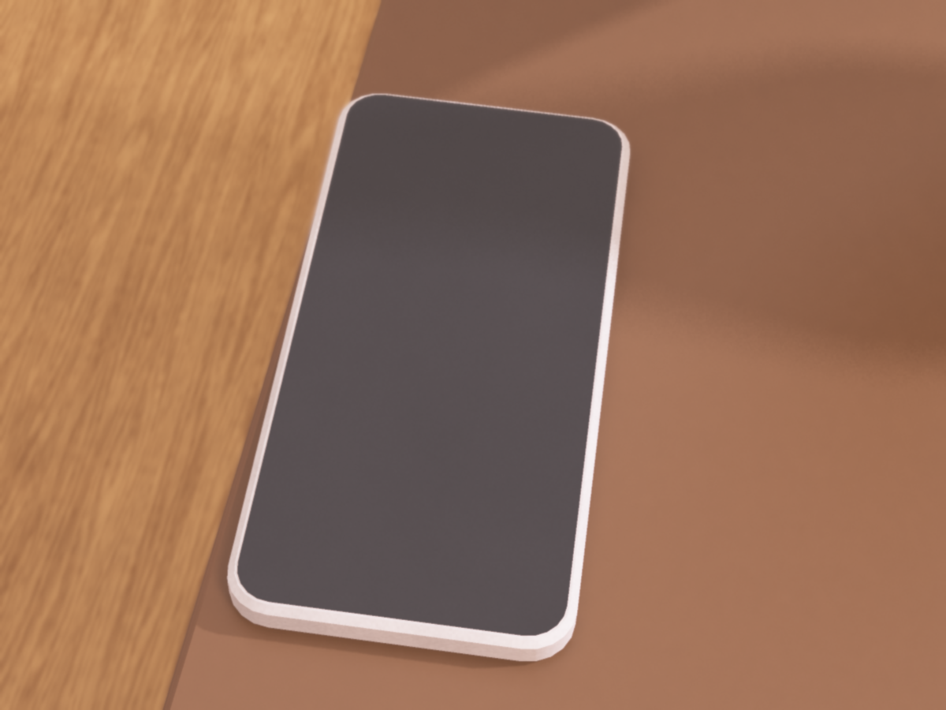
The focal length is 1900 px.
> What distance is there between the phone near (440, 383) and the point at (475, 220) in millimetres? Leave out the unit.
47
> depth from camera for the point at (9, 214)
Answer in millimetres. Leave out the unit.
1652
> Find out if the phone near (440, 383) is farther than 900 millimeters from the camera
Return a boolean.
False
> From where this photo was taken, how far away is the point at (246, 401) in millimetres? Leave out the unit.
1538
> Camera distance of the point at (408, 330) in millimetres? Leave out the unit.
413
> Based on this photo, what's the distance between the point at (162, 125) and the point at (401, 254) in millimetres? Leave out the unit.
1336
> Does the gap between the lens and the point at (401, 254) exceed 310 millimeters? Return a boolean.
True
